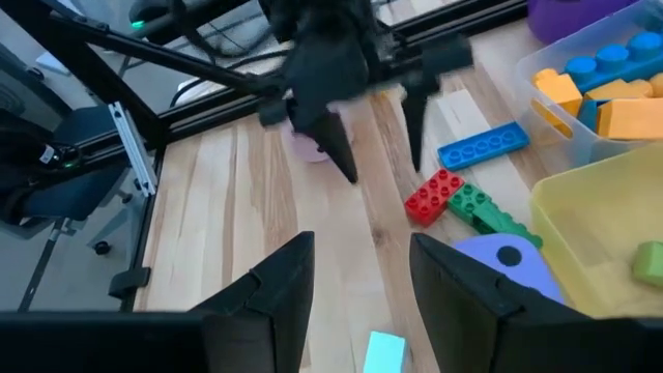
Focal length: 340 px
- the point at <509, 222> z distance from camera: 0.316 m
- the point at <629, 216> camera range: 0.313 m
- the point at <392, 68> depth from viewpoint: 0.261 m
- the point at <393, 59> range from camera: 0.264 m
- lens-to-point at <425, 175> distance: 0.407 m
